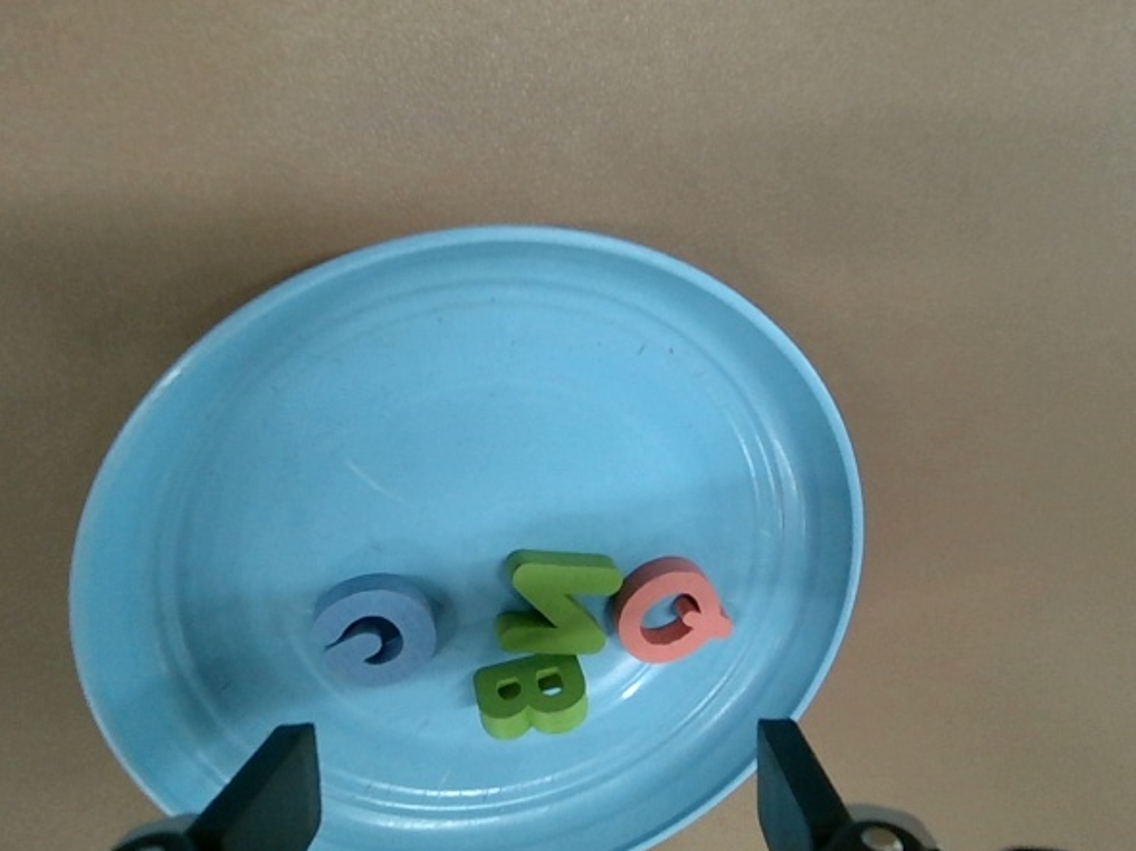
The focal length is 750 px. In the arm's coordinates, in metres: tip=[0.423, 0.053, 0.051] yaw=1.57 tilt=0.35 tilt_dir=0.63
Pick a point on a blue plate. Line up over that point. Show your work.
Blue plate: pixel (443, 402)
Where the gripper would land: (507, 602)
Gap right in the picture: about -0.013 m
Gap up in the picture: about 0.061 m
Picture right, in the arm's axes = (cos(yaw), sin(yaw)) = (cos(1.57), sin(1.57)) = (0.001, 1.000)
Picture up, in the arm's axes = (-sin(yaw), cos(yaw)) = (-1.000, 0.001)
Move = gap right * picture right + gap up * picture up = -0.013 * (0.001, 1.000) + 0.061 * (-1.000, 0.001) = (-0.061, -0.013) m
Target = tip + move = (0.423, 0.053) + (-0.061, -0.013) = (0.362, 0.040) m
Distance to move = sqrt((-0.061)^2 + (-0.013)^2) = 0.062 m
Lined up before moving (within 0.02 m)? 0.062 >= 0.02, so no
